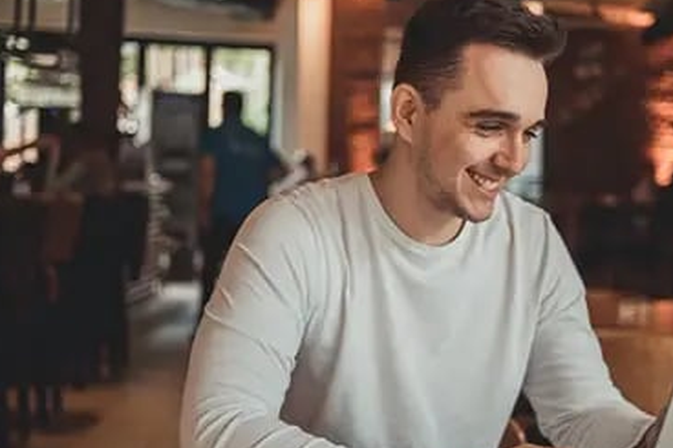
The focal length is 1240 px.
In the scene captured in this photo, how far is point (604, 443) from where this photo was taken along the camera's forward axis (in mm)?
1643

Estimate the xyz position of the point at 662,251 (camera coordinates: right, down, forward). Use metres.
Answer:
(2.79, 0.24, 10.41)

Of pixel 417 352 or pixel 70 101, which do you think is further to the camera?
pixel 70 101

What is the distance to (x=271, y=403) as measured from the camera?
1.50 m

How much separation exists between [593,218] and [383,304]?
10493mm

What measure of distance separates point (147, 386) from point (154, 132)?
7.22 meters

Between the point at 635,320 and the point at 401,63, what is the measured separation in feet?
5.50

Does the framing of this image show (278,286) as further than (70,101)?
No

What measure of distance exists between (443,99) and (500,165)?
114 mm

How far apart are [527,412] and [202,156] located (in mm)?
5024

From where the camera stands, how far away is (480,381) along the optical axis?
5.56 ft

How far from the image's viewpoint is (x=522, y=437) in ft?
5.98

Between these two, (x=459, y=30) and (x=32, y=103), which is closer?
(x=459, y=30)

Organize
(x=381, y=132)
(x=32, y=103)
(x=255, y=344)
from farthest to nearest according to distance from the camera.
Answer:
(x=381, y=132) → (x=32, y=103) → (x=255, y=344)

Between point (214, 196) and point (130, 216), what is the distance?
668 mm

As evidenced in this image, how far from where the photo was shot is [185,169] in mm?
13748

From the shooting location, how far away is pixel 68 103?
10.5 metres

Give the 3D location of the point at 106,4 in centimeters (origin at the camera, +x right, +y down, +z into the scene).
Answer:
(-153, -147, 833)

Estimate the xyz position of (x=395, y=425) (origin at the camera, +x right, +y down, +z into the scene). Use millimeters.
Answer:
(80, 268, 1658)

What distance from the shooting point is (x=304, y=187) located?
1.74m

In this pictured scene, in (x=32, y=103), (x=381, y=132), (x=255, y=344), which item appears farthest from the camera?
(x=381, y=132)

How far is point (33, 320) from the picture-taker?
18.3 feet

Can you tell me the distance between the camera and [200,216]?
8.09 metres
